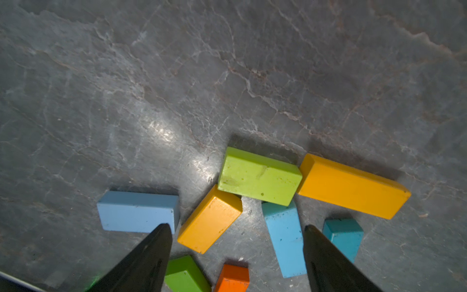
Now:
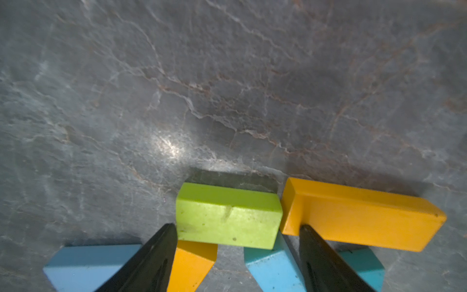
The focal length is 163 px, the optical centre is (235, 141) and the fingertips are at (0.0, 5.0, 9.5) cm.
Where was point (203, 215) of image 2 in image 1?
[244, 171]
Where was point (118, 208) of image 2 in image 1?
[167, 162]
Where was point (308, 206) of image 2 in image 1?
[321, 175]
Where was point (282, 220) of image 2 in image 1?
[300, 183]
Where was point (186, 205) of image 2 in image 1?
[233, 161]
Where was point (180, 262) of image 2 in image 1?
[214, 210]
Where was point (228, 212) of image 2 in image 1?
[263, 171]
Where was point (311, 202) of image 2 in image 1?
[324, 172]
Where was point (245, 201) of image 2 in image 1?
[277, 165]
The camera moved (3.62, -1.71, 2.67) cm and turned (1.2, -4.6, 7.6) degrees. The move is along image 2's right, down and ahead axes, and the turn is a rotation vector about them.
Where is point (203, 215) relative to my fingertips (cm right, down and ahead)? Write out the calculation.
In image 1: (244, 171)
Lens distortion: small
Without the rotation = (244, 171) rotated by (-1.2, 4.6, -7.6) degrees = (261, 172)
Parallax in x = 261 - 203 = 58 px
Pixels from centre = 261 - 235 = 26 px
Depth = (focal length × move right - pixels from centre × move ahead) / parallax = (163 × 3.62 - 26 × 2.67) / 58 = (590.06 - 69.42) / 58 = 520.64 / 58 = 9.0 cm
Right of the camera ≈ -1.8 cm
Down from the camera ≈ 3.8 cm
From the fingertips = (right, down, depth) - fingertips = (-1.8, 3.8, 9.0) - (0.0, 5.0, 9.5) = (-1.8, -1.2, -0.5) cm
Between the fingers? maybe
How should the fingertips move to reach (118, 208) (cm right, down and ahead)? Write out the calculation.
In image 1: (167, 162)
Lens distortion: small
Without the rotation = (167, 162) rotated by (-1.2, 4.6, -7.6) degrees = (185, 173)
Parallax in x = 185 - 118 = 67 px
Pixels from centre = 185 - 235 = -50 px
Depth = (focal length × move right - pixels from centre × move ahead) / parallax = (163 × 3.62 - (-50) × 2.67) / 67 = (590.06 - (-133.5)) / 67 = 723.56 / 67 = 10.8 cm
Right of the camera ≈ -7.7 cm
Down from the camera ≈ 4.2 cm
From the fingertips = (right, down, depth) - fingertips = (-7.7, 4.2, 10.8) - (0.0, 5.0, 9.5) = (-7.7, -0.8, 1.3) cm
Between the fingers? no
